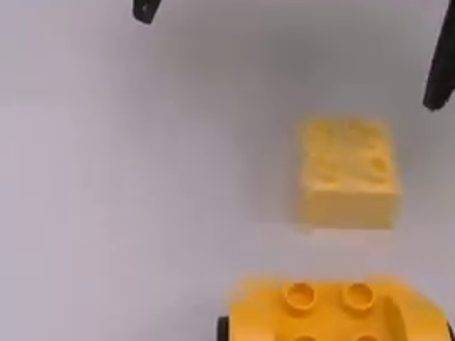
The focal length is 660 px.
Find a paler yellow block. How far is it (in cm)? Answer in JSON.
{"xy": [350, 180], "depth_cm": 21.6}
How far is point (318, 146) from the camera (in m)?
0.225
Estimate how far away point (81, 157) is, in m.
0.242
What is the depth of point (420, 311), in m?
0.168
